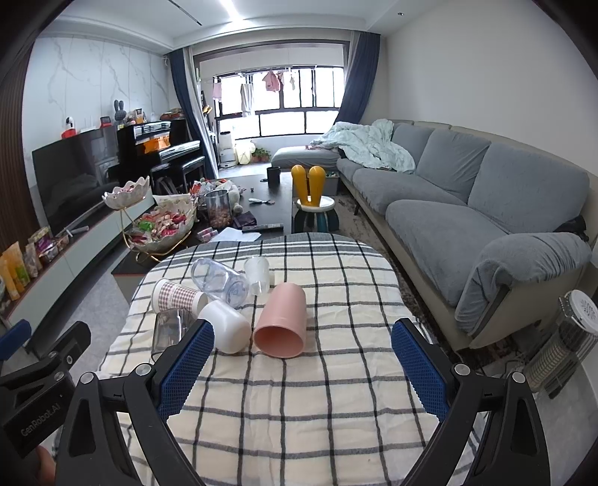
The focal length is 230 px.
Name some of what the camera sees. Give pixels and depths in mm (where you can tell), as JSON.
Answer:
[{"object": "brown checked cup", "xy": [178, 295], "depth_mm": 352}, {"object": "pink cup", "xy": [281, 324], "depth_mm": 286}, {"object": "grey sofa", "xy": [467, 202], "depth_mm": 1204}, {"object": "small frosted cup", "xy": [258, 276], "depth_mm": 425}, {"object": "snack bowl", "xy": [165, 228], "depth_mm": 706}, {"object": "clear bottle", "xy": [219, 281]}]

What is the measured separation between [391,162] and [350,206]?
56.9 cm

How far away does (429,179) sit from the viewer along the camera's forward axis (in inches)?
60.64

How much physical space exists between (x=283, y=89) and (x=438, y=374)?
465.9 cm

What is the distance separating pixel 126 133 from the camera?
161.1 centimetres

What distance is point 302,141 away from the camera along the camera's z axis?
4.33 metres

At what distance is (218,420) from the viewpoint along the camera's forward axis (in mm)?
228

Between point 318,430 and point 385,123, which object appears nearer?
point 318,430

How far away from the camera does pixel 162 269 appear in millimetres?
509

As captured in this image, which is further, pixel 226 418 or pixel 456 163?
pixel 456 163

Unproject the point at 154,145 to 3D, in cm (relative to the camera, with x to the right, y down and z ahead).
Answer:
(-156.7, -118.7, 186.9)

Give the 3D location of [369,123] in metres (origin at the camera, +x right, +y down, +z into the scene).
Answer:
(0.991, -1.980, 2.911)

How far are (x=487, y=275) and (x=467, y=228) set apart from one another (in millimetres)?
494

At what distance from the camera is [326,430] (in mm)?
222

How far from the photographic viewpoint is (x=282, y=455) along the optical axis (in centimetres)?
19.4

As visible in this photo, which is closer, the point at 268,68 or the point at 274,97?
the point at 268,68

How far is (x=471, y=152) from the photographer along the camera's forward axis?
112.6cm

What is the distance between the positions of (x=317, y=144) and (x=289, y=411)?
2.92 metres
